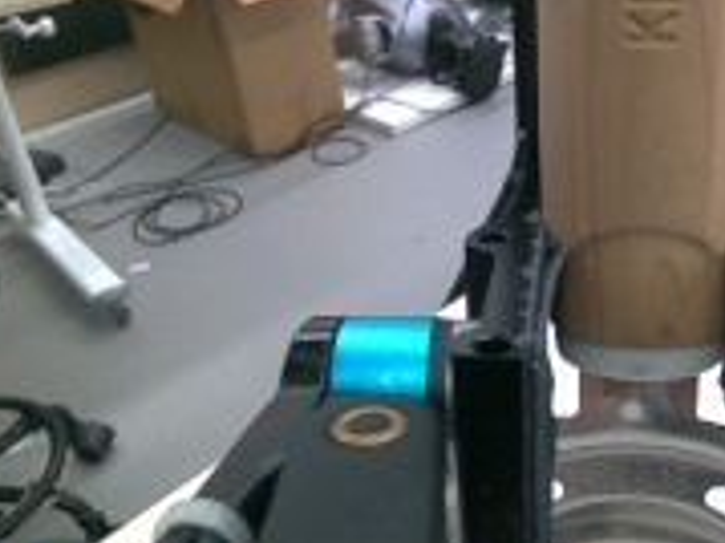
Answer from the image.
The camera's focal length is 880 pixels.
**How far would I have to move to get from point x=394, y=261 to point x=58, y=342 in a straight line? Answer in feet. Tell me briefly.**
2.0ft

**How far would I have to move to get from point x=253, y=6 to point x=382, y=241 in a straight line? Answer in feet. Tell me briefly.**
2.2ft

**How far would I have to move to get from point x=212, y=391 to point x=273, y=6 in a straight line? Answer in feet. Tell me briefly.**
3.3ft

